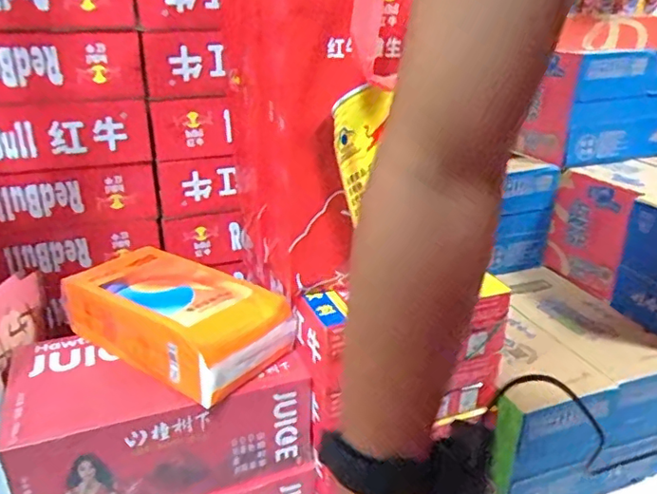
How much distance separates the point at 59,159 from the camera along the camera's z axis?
0.871 metres

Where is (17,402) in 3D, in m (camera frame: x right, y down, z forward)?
(-0.373, 0.186, 0.680)

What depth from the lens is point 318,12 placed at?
603 mm

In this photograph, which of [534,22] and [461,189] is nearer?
[534,22]

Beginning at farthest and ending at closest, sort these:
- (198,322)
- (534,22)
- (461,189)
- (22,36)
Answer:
1. (22,36)
2. (198,322)
3. (461,189)
4. (534,22)

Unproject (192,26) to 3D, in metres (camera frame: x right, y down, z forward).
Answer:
(-0.208, -0.338, 0.866)

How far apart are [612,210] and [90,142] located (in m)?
0.905

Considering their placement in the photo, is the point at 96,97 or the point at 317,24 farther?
the point at 96,97

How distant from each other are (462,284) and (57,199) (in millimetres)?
764

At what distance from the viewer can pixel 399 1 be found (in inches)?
23.32

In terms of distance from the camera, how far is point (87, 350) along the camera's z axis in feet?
2.561

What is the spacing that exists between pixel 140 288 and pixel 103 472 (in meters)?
0.228

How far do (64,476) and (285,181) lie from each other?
0.425m

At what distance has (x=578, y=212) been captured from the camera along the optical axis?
3.589ft

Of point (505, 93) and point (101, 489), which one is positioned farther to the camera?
point (101, 489)

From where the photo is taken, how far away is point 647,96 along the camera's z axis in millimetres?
1138

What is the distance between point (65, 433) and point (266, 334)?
0.249m

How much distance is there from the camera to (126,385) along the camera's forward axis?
2.338ft

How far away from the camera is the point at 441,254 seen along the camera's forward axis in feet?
1.022

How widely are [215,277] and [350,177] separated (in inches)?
9.91

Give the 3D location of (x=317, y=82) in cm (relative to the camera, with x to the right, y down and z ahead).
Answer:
(-1.2, -18.5, 63.6)

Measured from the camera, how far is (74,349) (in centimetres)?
78.2

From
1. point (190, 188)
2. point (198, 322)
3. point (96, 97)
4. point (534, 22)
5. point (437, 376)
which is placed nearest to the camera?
point (534, 22)
